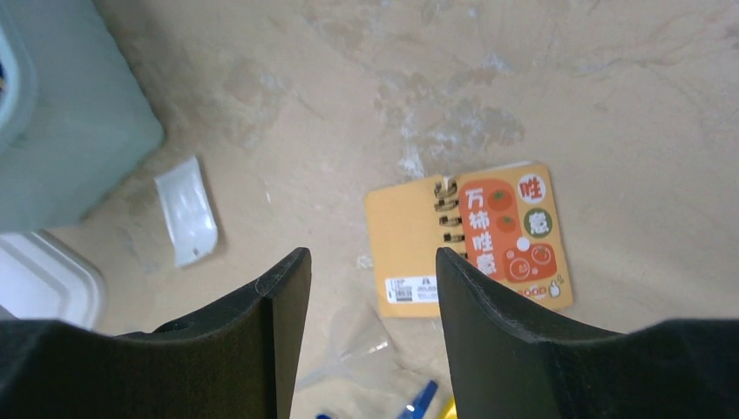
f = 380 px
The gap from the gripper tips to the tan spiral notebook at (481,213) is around 5.6 inches.
